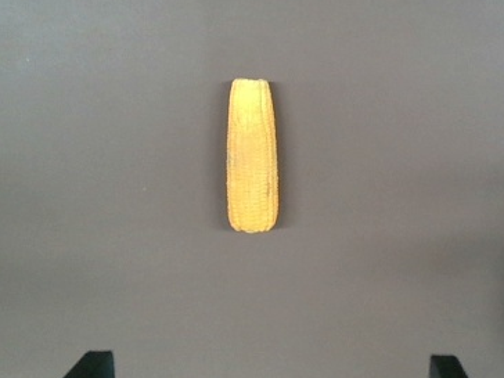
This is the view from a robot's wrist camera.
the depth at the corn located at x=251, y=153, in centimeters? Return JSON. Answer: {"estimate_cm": 51.9}
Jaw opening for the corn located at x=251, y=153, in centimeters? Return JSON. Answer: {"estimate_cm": 4.7}
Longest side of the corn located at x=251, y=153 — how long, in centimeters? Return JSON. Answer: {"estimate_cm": 15.0}
